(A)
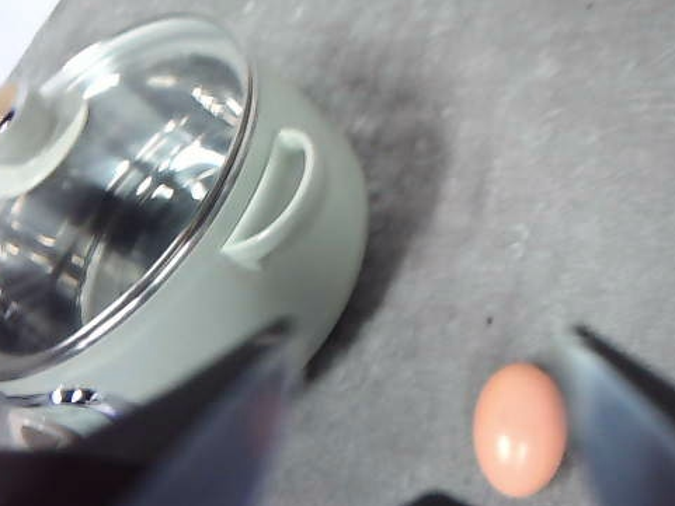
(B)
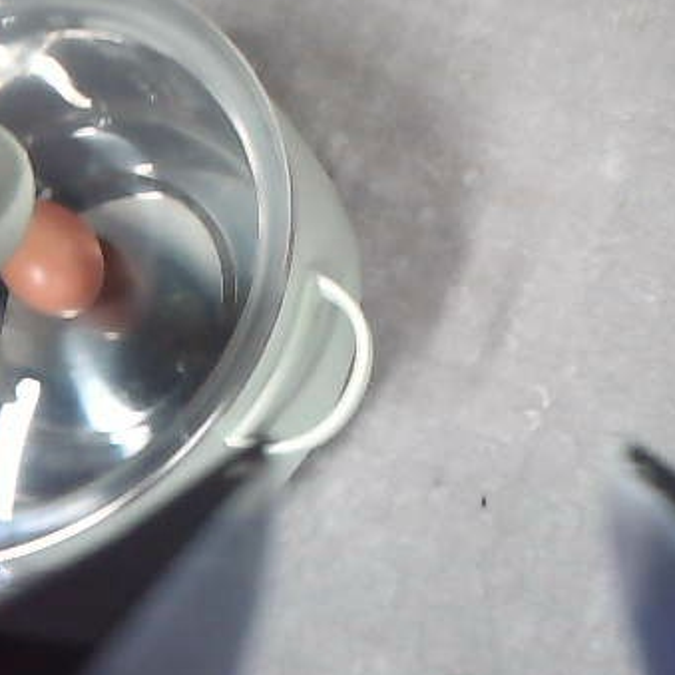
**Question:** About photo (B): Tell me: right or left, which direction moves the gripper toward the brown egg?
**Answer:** Left

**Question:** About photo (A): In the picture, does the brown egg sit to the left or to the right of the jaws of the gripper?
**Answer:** Right

